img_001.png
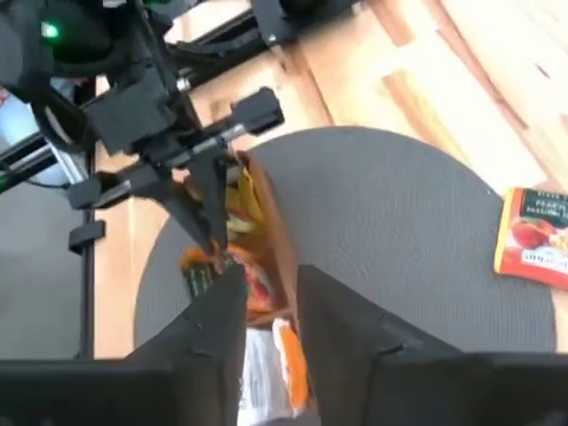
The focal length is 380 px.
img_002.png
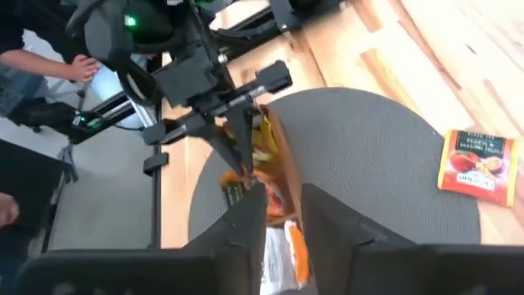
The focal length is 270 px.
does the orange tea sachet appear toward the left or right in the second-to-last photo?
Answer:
right
